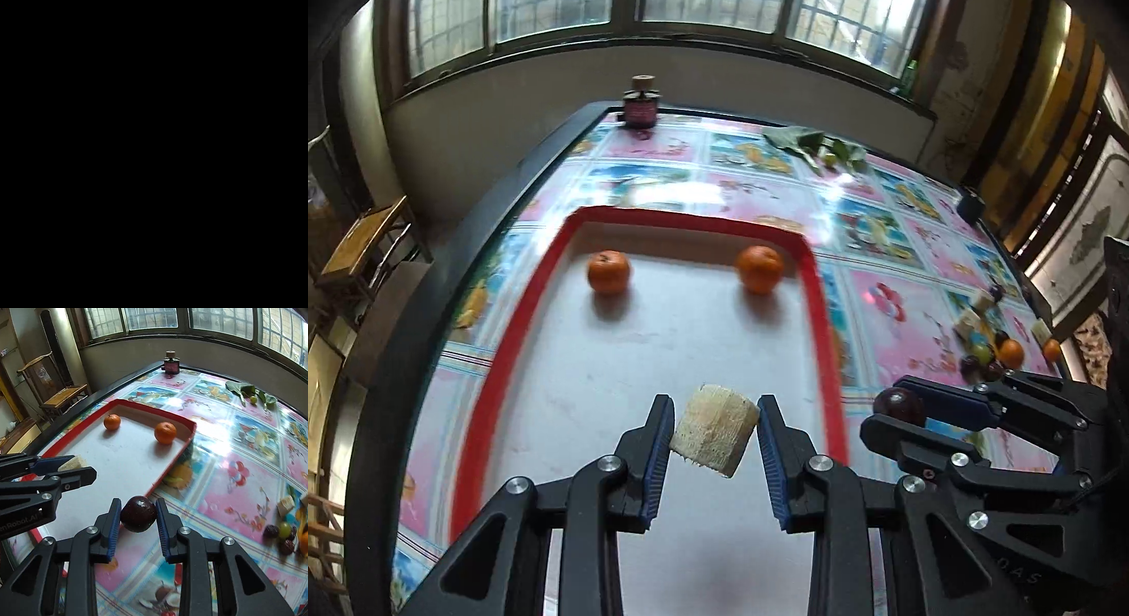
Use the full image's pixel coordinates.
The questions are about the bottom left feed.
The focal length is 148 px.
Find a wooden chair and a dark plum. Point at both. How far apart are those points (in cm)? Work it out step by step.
Wooden chair: at (59, 396), depth ≈ 124.8 cm
Dark plum: at (138, 516), depth ≈ 10.4 cm
Gap across the image ≈ 109.4 cm
Depth gap = 124.8 - 10.4 = 114.4 cm
Distance = √(gap across the image² + depth gap²) = √(109.4² + 114.4²) = 158.3 cm
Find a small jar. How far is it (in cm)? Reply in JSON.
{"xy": [171, 364], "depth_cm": 43.6}
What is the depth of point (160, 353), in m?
1.054
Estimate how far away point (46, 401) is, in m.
1.284
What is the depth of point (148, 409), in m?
0.283
